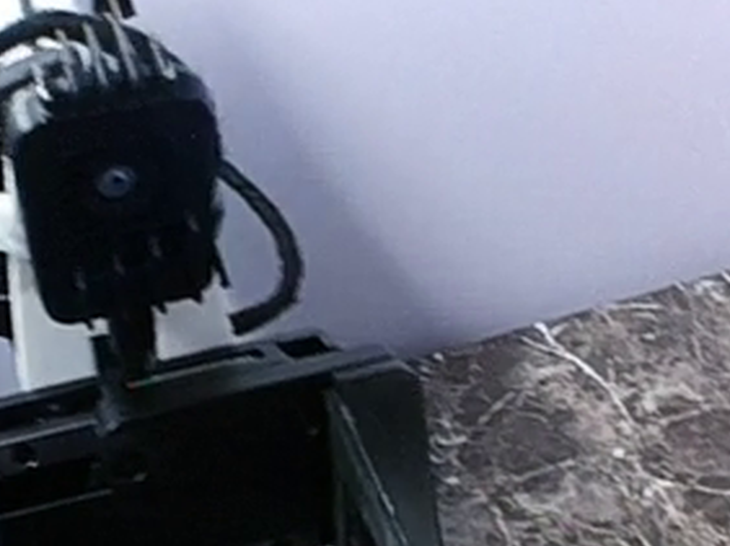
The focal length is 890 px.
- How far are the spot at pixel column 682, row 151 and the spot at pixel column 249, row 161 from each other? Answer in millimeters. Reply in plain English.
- The distance from the spot at pixel column 682, row 151 to the spot at pixel column 249, row 161 is 348 millimeters.
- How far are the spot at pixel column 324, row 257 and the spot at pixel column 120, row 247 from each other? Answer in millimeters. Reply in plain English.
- The distance from the spot at pixel column 324, row 257 to the spot at pixel column 120, row 247 is 535 millimeters.
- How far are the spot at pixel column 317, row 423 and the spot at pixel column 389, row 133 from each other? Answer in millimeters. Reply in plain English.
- The distance from the spot at pixel column 317, row 423 to the spot at pixel column 389, row 133 is 490 millimeters.
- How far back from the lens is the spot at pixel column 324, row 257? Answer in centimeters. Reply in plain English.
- The spot at pixel column 324, row 257 appears at a camera distance of 69.5 centimeters.
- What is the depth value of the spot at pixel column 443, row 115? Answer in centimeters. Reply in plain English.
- From the lens, the spot at pixel column 443, row 115 is about 66.6 centimeters away.
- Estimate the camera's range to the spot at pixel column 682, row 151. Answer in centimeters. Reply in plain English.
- Seen from the camera, the spot at pixel column 682, row 151 lies at a depth of 69.9 centimeters.
